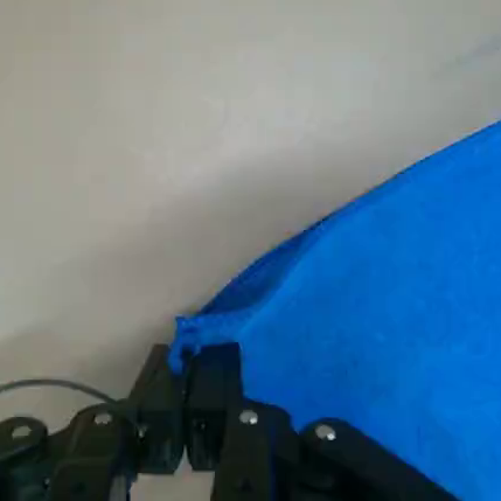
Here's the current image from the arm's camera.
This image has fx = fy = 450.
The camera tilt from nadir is 9°.
